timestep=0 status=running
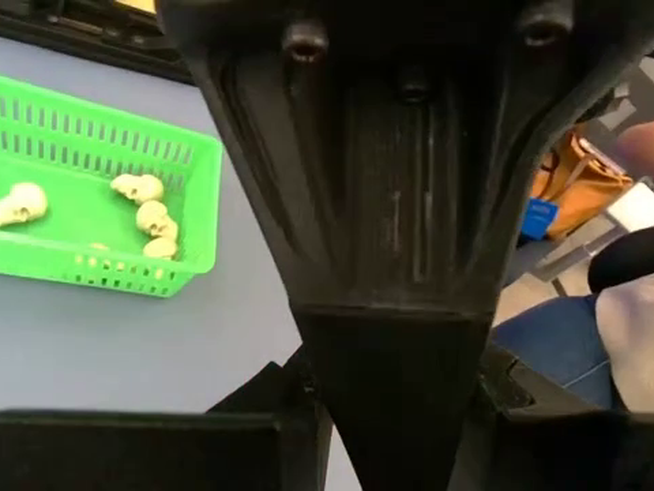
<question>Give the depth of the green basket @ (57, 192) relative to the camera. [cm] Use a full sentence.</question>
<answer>The range from the camera to the green basket @ (57, 192) is 29.1 cm.</answer>
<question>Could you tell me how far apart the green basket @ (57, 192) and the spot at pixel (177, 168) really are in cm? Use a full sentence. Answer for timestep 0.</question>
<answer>The 3D distance between the green basket @ (57, 192) and the spot at pixel (177, 168) comes to 8.0 cm.</answer>
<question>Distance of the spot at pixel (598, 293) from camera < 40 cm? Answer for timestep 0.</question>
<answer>No.</answer>
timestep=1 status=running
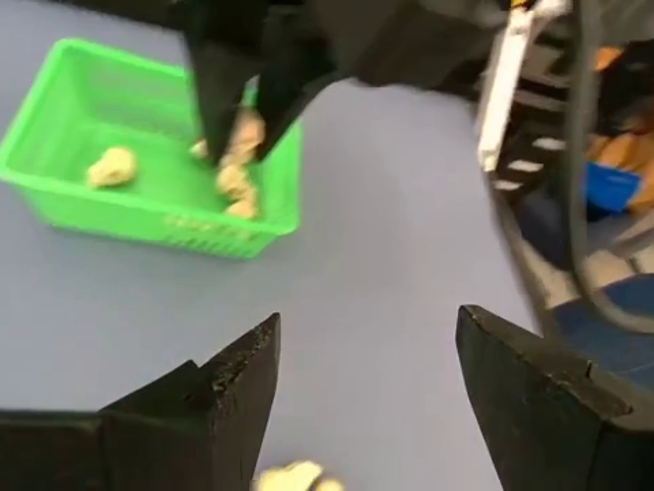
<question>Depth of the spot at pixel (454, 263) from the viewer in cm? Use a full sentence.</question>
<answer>The spot at pixel (454, 263) sits 36.6 cm from the camera.</answer>
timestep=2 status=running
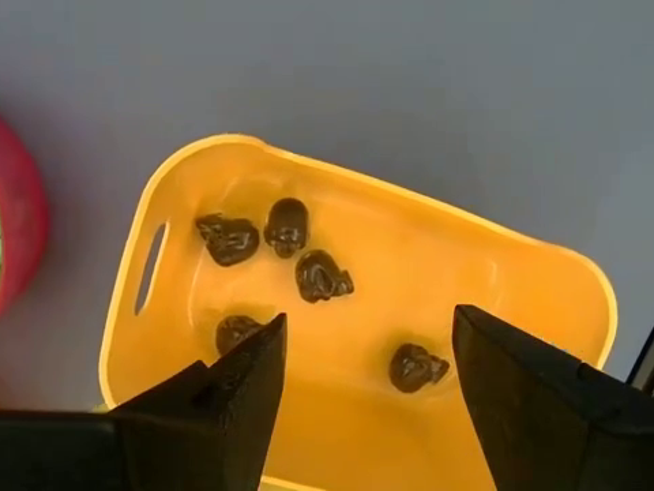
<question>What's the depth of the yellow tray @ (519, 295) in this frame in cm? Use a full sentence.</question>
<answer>In this image, the depth of the yellow tray @ (519, 295) is roughly 18.3 cm.</answer>
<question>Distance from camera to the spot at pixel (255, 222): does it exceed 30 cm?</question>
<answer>No.</answer>
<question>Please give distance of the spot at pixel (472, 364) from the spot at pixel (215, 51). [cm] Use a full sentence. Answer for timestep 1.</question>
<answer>Taking depth into account, the spot at pixel (472, 364) and the spot at pixel (215, 51) are 14.0 cm apart.</answer>
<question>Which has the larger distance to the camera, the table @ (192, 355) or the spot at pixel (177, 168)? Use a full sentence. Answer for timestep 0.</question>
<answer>Of the two, the table @ (192, 355) and the spot at pixel (177, 168), the farther is the spot at pixel (177, 168).</answer>
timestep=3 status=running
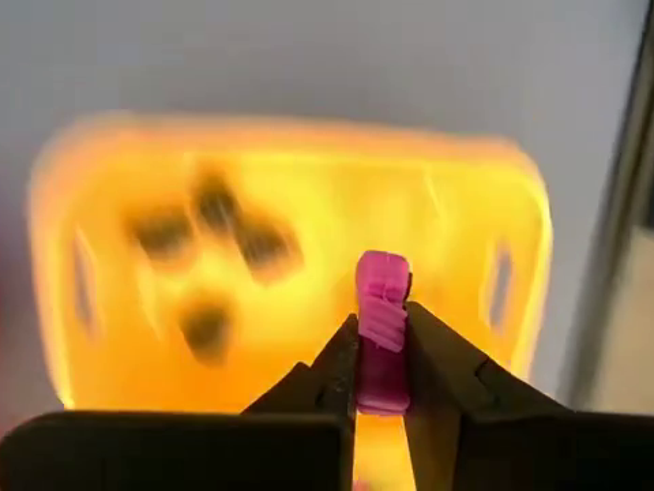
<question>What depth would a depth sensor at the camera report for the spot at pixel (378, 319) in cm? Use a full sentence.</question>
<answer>The camera is separated from the spot at pixel (378, 319) by 9.4 cm.</answer>
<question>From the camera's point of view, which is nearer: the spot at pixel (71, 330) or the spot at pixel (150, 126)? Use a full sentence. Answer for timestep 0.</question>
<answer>Of the spot at pixel (71, 330) and the spot at pixel (150, 126), the lower depth value goes to the spot at pixel (71, 330).</answer>
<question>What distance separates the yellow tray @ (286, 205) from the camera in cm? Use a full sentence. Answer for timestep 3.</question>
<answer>The yellow tray @ (286, 205) has a depth from the camera of 18.5 cm.</answer>
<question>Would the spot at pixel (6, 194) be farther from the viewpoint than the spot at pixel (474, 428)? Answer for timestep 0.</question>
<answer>Yes.</answer>
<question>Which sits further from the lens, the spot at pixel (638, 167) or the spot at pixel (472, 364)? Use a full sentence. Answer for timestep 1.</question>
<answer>Depth comparison of the spot at pixel (472, 364) and the spot at pixel (638, 167): the farther is the spot at pixel (638, 167).</answer>
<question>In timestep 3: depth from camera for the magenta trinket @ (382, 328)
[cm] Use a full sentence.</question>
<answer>From the look of it, the magenta trinket @ (382, 328) is 9.3 cm from the camera.</answer>
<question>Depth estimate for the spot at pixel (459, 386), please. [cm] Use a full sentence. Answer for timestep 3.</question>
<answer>The spot at pixel (459, 386) appears at a camera distance of 6.6 cm.</answer>
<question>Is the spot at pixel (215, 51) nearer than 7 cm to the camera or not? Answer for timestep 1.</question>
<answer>No.</answer>
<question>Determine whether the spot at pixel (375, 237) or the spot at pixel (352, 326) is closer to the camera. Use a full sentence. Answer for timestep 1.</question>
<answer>Weighing the spot at pixel (375, 237) against the spot at pixel (352, 326) for camera distance, the nearer is the spot at pixel (352, 326).</answer>
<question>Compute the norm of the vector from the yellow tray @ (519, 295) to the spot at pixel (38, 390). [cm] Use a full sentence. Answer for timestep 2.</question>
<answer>The actual distance between the yellow tray @ (519, 295) and the spot at pixel (38, 390) is close to 21.6 cm.</answer>
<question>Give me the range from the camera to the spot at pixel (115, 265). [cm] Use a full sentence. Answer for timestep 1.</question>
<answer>From where the picture was taken, the spot at pixel (115, 265) is about 25.9 cm away.</answer>
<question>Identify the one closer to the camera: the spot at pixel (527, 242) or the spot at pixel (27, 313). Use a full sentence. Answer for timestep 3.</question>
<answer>Between the spot at pixel (527, 242) and the spot at pixel (27, 313), the one closer to the camera is the spot at pixel (527, 242).</answer>
